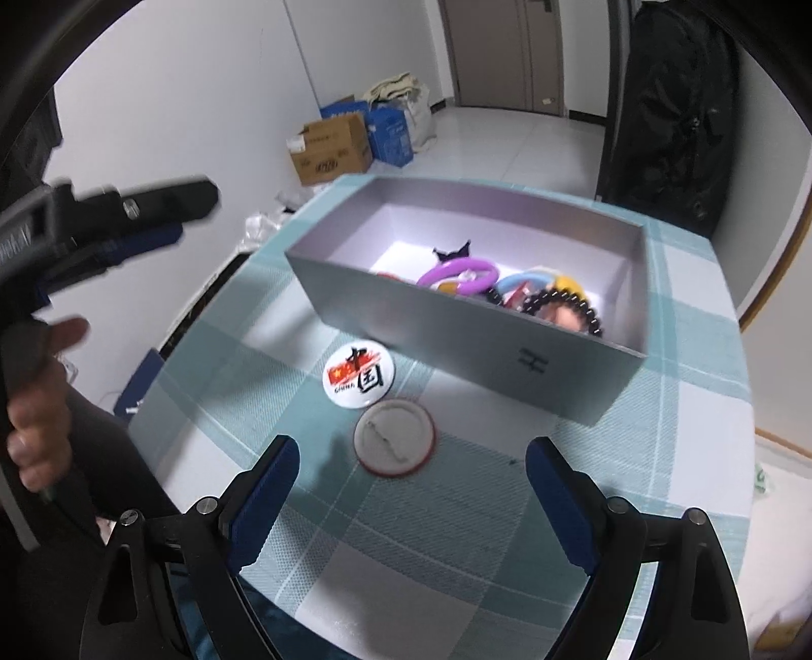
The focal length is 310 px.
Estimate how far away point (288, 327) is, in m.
0.213
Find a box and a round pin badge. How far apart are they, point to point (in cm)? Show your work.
Box: pixel (387, 223), depth ~ 23.0 cm
Round pin badge: pixel (359, 372), depth ~ 17.4 cm
Difference across the image ~ 11.2 cm
Depth difference = 23.0 - 17.4 = 5.6 cm
Distance = sqrt(difference across the image**2 + depth difference**2) = sqrt(11.2**2 + 5.6**2) = 12.5 cm
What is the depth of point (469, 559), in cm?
11.4
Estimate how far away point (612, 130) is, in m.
0.645
